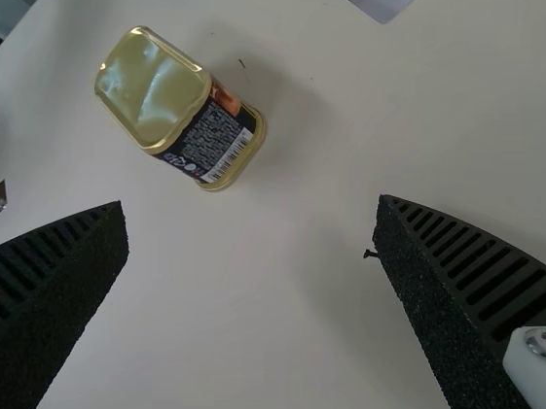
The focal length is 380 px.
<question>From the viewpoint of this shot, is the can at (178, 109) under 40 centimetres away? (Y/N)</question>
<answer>Y</answer>
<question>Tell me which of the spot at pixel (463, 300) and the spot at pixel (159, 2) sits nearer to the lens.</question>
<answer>the spot at pixel (463, 300)</answer>
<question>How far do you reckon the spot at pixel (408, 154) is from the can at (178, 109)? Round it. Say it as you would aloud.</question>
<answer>eleven centimetres</answer>
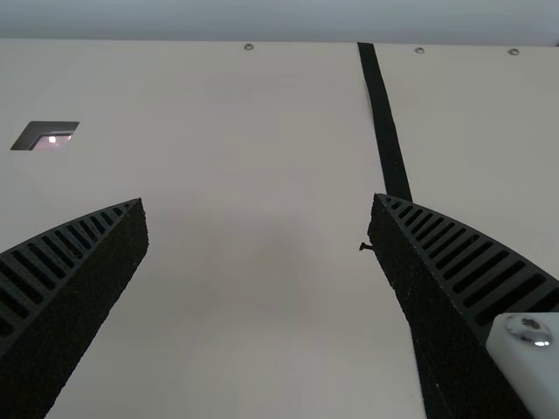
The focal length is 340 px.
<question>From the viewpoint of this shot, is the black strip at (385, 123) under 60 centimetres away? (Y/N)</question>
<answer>Y</answer>
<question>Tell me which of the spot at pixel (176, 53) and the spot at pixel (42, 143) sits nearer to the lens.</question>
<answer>the spot at pixel (42, 143)</answer>
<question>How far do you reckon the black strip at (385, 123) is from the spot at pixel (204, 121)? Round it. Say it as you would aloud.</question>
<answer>twenty-two centimetres</answer>
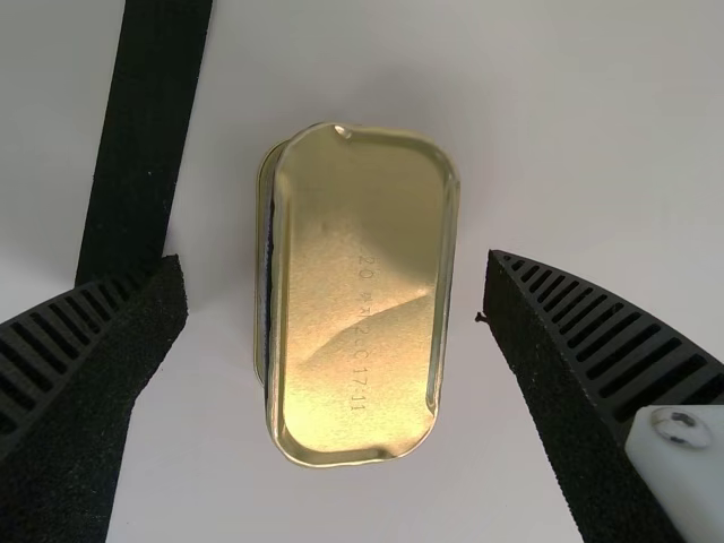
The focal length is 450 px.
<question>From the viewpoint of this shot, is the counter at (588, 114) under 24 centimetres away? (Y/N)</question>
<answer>Y</answer>
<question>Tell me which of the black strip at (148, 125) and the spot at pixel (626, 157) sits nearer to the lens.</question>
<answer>the black strip at (148, 125)</answer>
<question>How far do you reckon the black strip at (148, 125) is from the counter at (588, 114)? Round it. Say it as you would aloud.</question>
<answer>sixteen centimetres</answer>
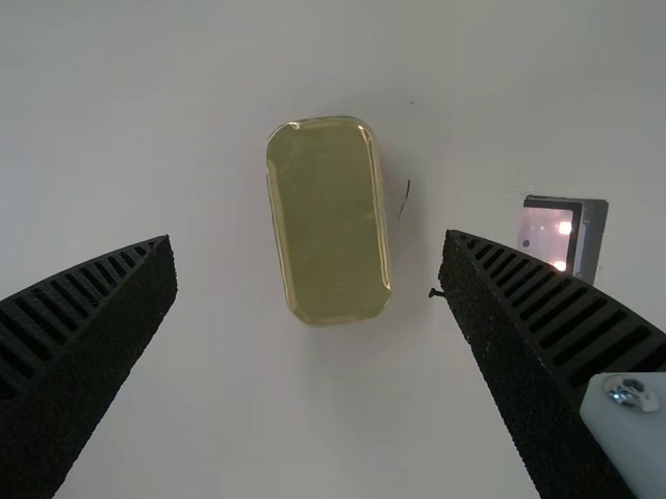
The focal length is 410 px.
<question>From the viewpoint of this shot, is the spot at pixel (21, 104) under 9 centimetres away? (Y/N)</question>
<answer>N</answer>
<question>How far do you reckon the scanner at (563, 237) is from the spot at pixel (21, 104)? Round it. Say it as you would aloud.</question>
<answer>thirty-one centimetres</answer>
